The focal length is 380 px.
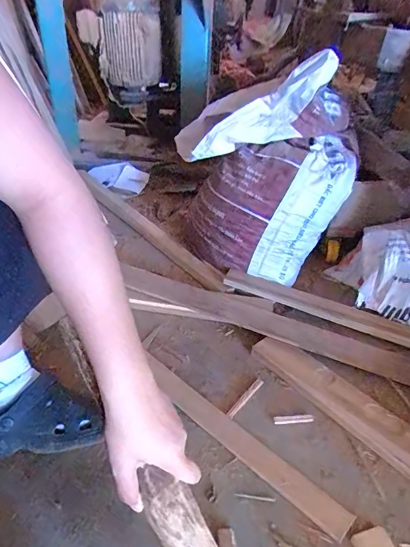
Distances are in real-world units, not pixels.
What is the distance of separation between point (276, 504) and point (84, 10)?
4.513 ft

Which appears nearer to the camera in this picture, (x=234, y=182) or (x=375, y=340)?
(x=375, y=340)

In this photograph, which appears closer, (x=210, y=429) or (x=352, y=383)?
(x=210, y=429)

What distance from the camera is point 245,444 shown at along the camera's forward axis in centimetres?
57.7

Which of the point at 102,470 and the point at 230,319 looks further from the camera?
the point at 230,319

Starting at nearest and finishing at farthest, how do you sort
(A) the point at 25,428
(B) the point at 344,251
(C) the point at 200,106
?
(A) the point at 25,428 → (B) the point at 344,251 → (C) the point at 200,106

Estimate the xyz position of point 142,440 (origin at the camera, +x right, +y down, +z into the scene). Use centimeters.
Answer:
(-6.2, 16.4, 37.7)

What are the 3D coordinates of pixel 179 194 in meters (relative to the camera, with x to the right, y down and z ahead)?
(-0.086, -0.270, 1.303)

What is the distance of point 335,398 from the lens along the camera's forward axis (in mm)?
633

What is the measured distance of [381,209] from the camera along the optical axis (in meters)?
0.87

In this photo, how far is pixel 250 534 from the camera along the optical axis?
481 millimetres

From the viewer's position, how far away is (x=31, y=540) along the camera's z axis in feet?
1.53

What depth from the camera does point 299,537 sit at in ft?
1.57

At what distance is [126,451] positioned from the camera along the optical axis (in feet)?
1.23

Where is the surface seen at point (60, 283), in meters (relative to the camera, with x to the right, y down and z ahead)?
(-0.137, 0.010, 0.363)

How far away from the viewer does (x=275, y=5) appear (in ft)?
5.81

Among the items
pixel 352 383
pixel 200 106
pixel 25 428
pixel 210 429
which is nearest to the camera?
pixel 25 428

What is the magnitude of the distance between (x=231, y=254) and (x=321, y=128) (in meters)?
0.33

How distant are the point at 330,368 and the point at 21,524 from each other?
518 millimetres

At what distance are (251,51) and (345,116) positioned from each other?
4.872 ft

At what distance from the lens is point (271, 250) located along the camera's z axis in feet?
2.76

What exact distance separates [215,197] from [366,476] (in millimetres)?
609

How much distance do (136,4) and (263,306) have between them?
3.349 feet
